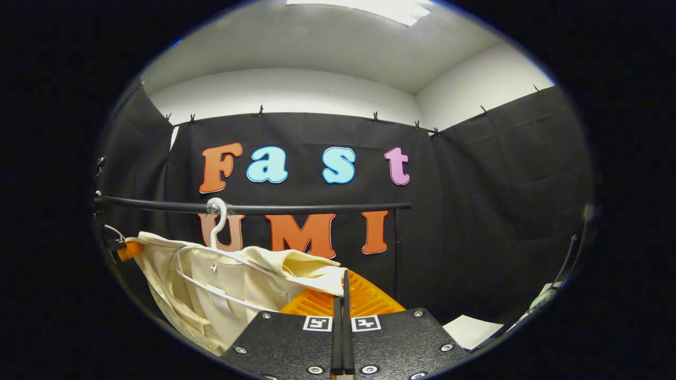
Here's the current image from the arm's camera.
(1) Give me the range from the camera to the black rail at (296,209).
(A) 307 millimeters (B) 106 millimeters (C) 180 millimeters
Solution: (A) 307 millimeters
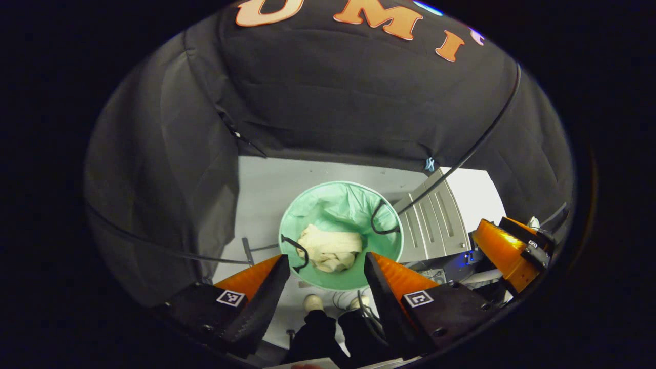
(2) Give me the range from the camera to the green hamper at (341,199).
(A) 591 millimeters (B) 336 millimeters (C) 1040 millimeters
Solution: (A) 591 millimeters
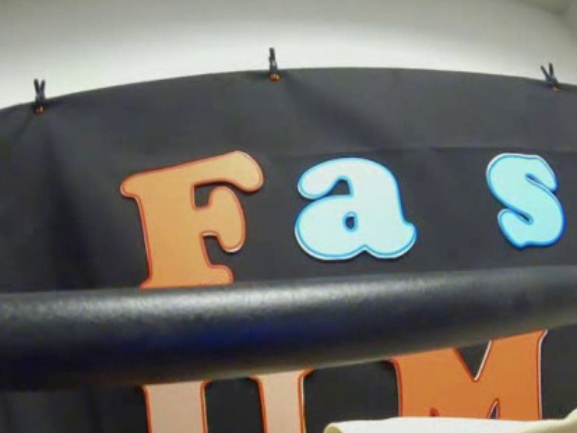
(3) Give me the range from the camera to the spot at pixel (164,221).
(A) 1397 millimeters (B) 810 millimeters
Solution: (B) 810 millimeters
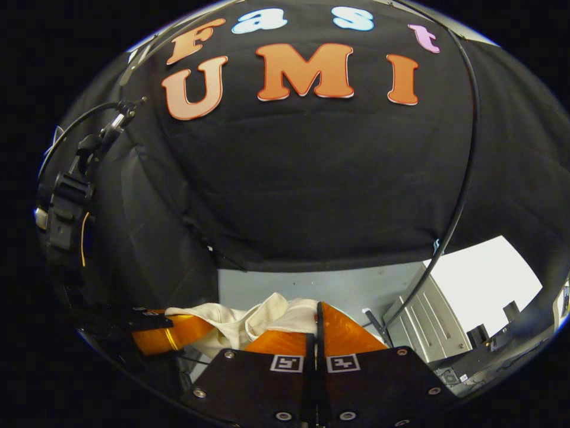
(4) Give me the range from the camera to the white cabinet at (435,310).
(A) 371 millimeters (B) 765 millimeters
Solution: (A) 371 millimeters
